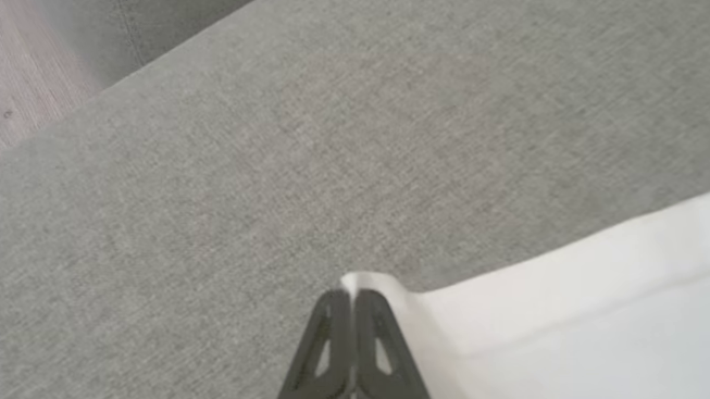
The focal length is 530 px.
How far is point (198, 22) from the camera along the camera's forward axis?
325mm

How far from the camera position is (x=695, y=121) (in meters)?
0.131

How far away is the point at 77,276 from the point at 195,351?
1.60 inches

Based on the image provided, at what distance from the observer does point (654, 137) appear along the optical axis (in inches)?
5.15

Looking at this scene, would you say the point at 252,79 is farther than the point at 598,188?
Yes

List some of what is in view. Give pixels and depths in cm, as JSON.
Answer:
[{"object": "white sleeve", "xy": [689, 335], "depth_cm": 10.7}]

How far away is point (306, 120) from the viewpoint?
14.8cm

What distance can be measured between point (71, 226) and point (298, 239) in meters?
0.065

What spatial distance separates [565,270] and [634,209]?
0.073ft

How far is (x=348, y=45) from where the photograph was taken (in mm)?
162

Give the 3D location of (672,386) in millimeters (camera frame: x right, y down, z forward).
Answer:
(64, 38, 103)

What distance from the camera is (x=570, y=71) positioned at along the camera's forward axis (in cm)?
14.4

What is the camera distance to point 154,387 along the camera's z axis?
0.115 meters

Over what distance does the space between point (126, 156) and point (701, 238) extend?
0.148 meters

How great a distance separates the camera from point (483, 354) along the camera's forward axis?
4.38 inches

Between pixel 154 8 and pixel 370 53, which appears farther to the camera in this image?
pixel 154 8

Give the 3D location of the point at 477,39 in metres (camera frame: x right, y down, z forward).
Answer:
(0.034, -0.045, 0.155)
